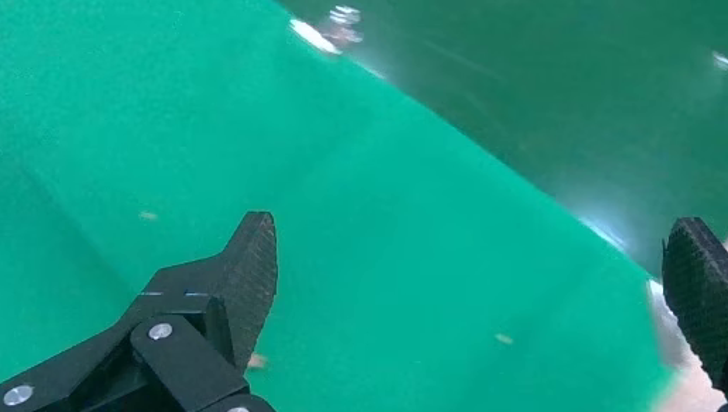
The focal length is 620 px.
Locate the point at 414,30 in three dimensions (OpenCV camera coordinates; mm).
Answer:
(59, -202, 704)

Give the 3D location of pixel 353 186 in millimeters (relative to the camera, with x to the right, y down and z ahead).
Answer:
(-9, -19, 630)

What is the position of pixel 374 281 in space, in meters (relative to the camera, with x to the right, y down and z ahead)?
(0.011, 0.070, 0.579)

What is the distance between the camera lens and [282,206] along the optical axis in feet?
2.10

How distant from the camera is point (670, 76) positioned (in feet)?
1.94

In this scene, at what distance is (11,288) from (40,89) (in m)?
0.27

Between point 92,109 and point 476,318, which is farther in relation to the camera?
point 92,109

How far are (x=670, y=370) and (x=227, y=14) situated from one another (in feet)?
2.10

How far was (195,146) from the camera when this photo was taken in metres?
0.70

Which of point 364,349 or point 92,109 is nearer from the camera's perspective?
point 364,349

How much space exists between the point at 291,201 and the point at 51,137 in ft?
1.04

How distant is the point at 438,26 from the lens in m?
0.70

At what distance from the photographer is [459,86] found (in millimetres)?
655

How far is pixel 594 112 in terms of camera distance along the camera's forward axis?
0.60 metres

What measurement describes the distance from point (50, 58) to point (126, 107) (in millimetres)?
155

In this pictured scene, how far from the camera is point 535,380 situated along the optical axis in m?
0.51

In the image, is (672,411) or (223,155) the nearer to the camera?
(672,411)

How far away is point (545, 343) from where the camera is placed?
51.6cm

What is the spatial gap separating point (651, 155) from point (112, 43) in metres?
0.66

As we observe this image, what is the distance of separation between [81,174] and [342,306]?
1.143 feet

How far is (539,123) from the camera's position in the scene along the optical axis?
610 mm
